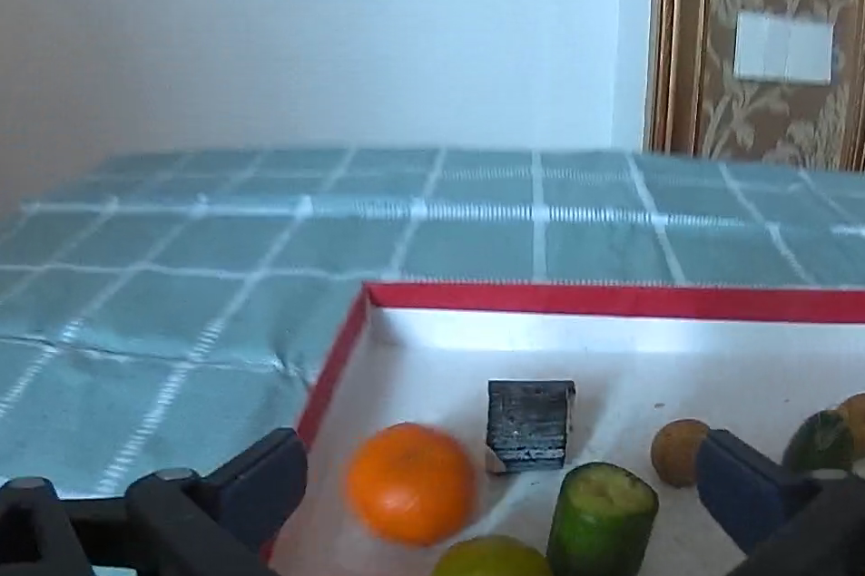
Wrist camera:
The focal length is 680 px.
**After a quarter turn clockwise of the image, which of the green cut cylinder near <601, 527> or the dark block near <531, 425> lies closer to the right edge?**
the dark block

**If this photo were printed as a transparency, would the brown fruit near <678, 453> appear on the right or left when viewed face-down?**
left

**If a gripper meant to grasp the leftmost of the dark block near <531, 425> or the brown fruit near <678, 453> in the image slipped onto the other one, which did it end up grasping?**
the brown fruit

